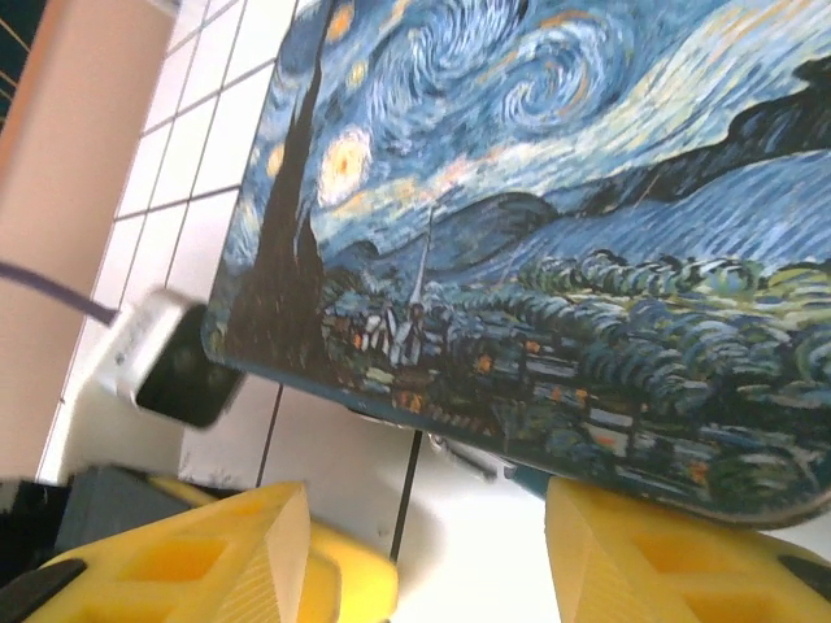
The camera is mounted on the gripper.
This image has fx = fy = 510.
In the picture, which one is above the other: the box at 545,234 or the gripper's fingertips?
the box at 545,234
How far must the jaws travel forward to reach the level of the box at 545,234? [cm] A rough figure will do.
2
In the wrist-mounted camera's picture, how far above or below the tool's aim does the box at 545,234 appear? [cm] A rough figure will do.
up 4
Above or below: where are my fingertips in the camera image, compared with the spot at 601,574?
above
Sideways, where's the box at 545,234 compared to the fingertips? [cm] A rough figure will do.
right 2
